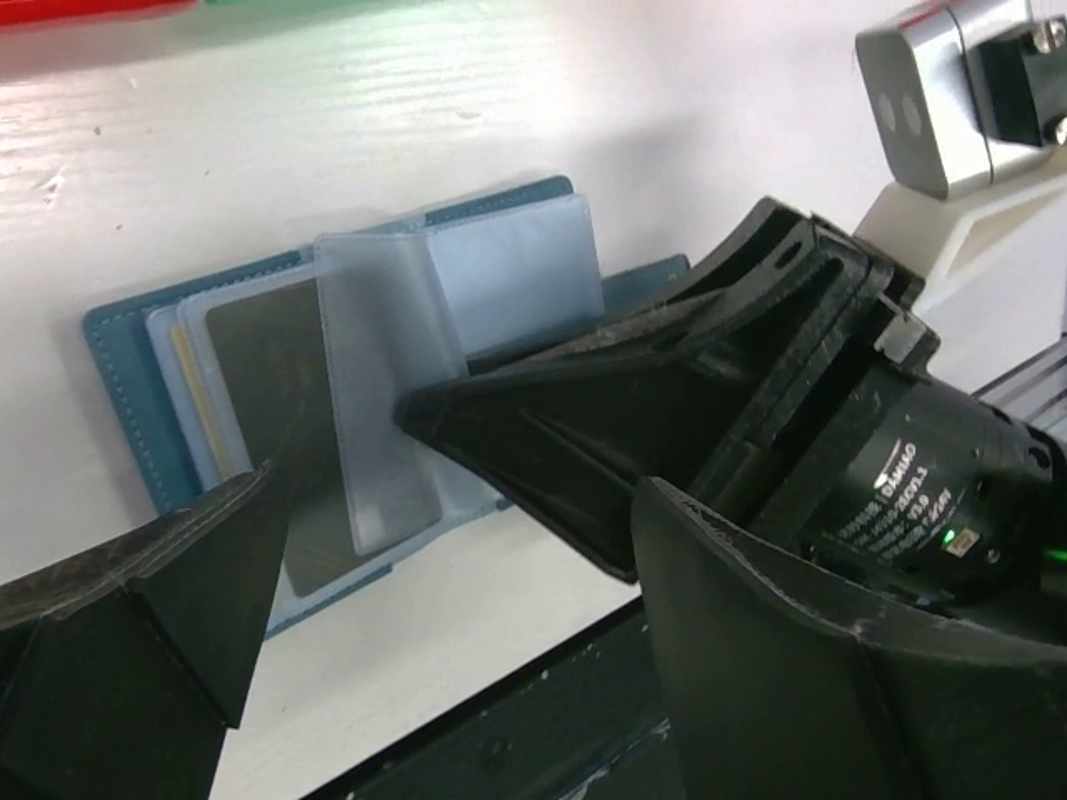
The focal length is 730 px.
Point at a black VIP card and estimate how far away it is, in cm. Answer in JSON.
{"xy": [264, 329], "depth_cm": 19.6}
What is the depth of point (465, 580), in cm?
25.7
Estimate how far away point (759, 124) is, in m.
0.308
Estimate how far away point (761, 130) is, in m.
0.309
